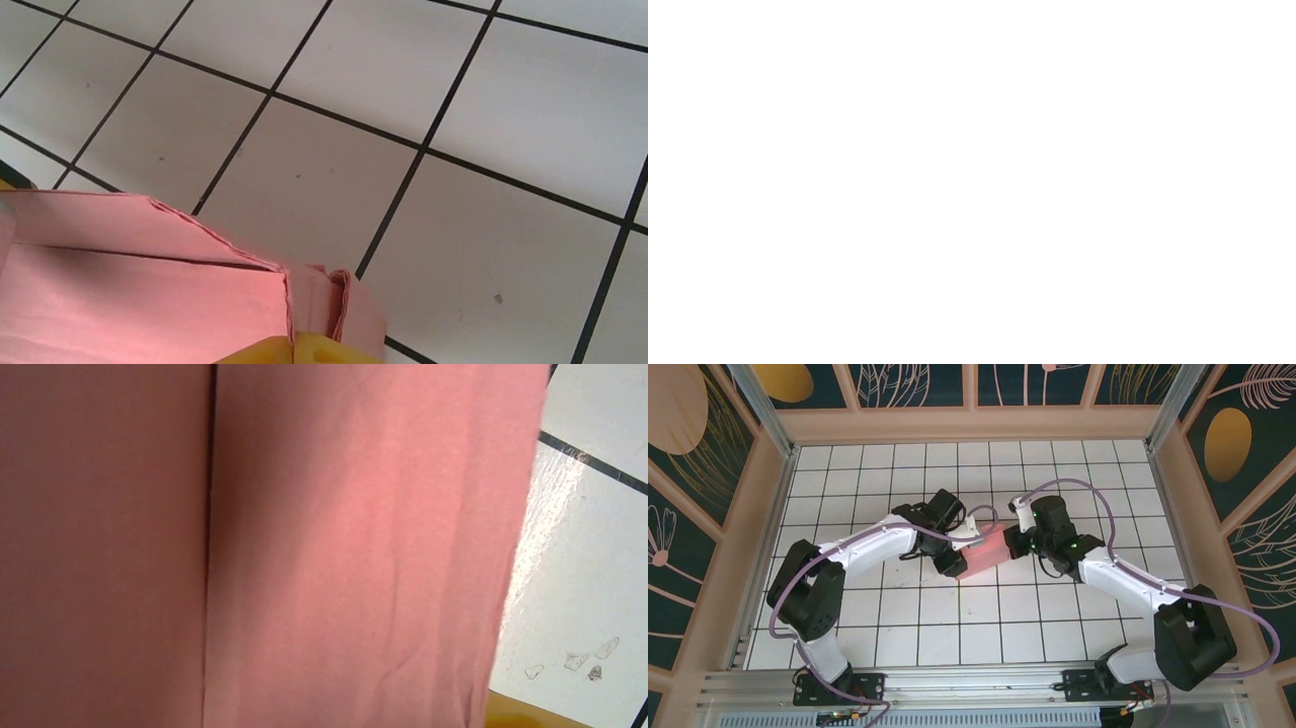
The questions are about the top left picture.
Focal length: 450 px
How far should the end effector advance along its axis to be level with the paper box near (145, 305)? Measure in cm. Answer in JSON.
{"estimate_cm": 3.5}
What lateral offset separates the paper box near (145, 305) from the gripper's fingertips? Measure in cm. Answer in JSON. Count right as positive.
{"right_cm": -4.2}
